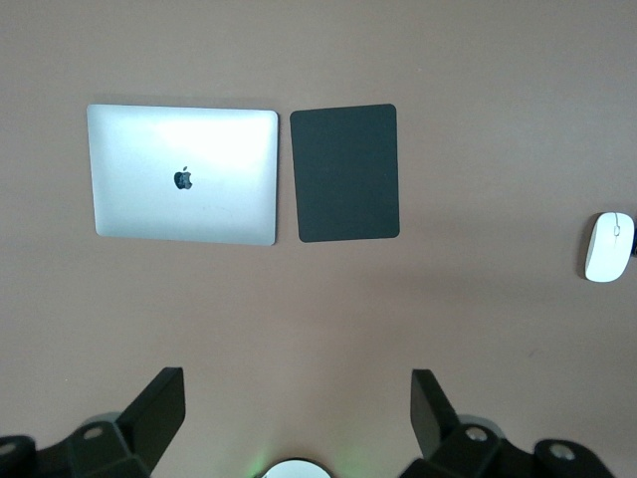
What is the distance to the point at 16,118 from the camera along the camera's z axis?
2.031ft

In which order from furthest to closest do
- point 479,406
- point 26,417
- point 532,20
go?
point 26,417
point 479,406
point 532,20

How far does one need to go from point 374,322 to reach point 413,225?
17.8 cm

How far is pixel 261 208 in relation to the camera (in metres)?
0.62

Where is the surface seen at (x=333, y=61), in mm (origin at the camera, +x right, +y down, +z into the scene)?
(19, -275, 580)

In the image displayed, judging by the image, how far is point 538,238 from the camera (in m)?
0.62

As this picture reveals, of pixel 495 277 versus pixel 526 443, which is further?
pixel 526 443

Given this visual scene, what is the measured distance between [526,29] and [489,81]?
8.5 centimetres

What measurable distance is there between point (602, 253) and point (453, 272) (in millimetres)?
227

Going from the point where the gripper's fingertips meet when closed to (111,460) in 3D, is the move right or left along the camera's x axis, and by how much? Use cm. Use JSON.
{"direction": "left", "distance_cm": 3.9}

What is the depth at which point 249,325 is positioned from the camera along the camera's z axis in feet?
2.21

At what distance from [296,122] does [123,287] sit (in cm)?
41.0

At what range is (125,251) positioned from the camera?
0.66 metres

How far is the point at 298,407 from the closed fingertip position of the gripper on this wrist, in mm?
589

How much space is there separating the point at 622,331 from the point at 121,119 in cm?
89.6

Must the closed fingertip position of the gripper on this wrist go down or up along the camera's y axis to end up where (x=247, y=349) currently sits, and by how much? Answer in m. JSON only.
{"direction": "down", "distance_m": 0.125}

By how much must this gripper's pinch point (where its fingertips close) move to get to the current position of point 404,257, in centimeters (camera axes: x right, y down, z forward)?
(14.7, -3.9, 47.2)

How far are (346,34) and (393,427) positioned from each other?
668 mm

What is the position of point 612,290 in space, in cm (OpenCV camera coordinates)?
(48.2, 7.8, 63.3)

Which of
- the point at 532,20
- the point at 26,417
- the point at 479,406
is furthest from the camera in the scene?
the point at 26,417

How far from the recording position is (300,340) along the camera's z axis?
67.5 cm

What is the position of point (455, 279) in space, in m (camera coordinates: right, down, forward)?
(0.222, 0.060, 0.640)

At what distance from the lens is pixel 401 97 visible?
58.6 centimetres

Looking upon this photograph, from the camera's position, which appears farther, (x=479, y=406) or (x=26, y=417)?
(x=26, y=417)

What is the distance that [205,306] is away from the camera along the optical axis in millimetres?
670

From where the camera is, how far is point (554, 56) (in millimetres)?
565

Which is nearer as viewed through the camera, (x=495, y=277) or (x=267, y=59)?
(x=267, y=59)
